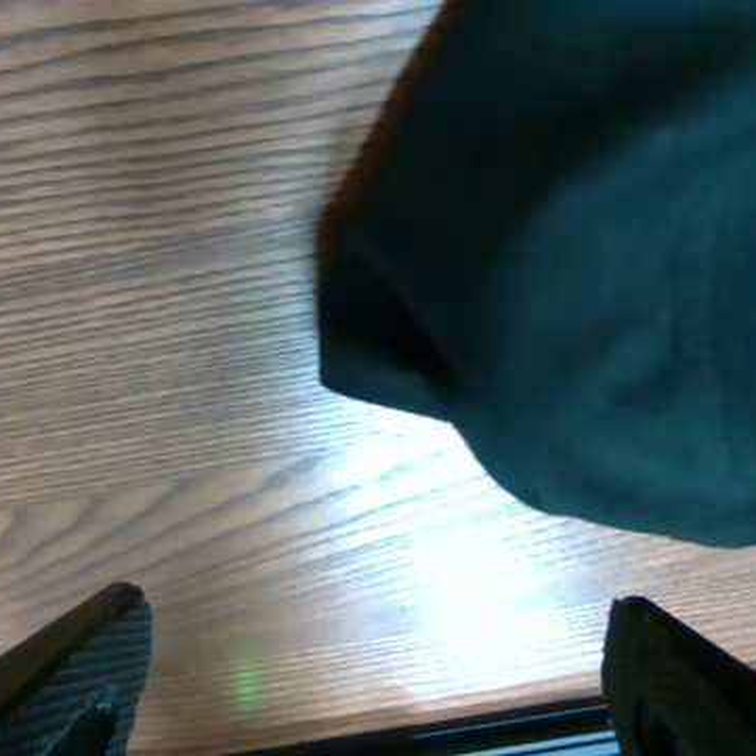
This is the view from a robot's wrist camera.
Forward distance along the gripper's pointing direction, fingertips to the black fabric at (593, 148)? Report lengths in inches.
4.4
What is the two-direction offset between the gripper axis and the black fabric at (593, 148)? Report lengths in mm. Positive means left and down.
-54, -49
